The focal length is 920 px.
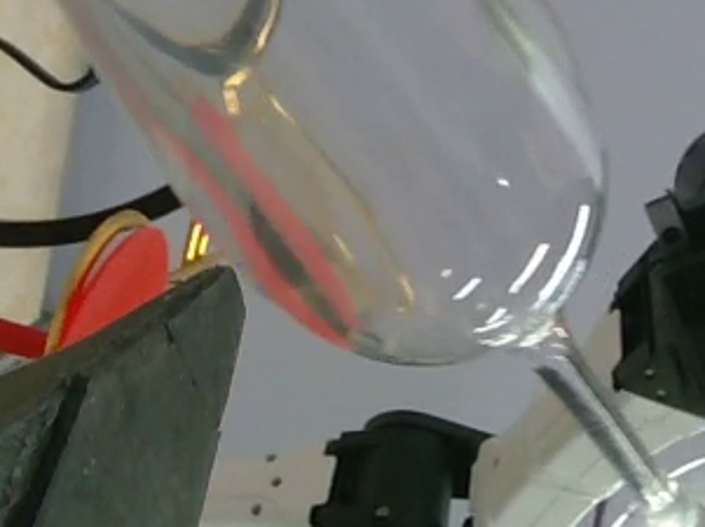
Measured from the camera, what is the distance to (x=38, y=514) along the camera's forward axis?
0.095 meters

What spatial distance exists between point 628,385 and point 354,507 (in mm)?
211

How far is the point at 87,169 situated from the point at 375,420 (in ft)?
1.581

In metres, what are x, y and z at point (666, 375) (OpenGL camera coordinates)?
(0.136, -0.049, -0.388)

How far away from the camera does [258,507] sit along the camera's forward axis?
589mm

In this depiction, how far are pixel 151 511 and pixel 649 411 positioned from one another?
33.6cm

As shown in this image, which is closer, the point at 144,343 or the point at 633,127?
the point at 144,343

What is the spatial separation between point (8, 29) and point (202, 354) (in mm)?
654

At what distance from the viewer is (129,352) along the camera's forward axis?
0.376 feet

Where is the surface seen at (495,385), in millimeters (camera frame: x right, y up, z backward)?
(150, -126, -960)

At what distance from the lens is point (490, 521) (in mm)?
527

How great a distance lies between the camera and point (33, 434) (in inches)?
3.70

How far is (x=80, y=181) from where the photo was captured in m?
0.946

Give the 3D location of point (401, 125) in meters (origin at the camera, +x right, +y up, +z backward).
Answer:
(0.007, 0.020, -0.135)

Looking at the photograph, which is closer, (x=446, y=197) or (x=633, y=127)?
(x=446, y=197)

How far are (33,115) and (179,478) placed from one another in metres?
0.726

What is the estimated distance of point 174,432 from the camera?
0.129m

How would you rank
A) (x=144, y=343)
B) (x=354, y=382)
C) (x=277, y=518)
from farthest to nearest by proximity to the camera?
(x=354, y=382) > (x=277, y=518) > (x=144, y=343)

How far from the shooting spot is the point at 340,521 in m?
0.553

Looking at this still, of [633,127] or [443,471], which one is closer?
[443,471]

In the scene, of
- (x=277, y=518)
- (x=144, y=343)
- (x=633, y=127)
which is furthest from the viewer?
(x=633, y=127)

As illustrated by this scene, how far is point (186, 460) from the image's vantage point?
0.133 metres
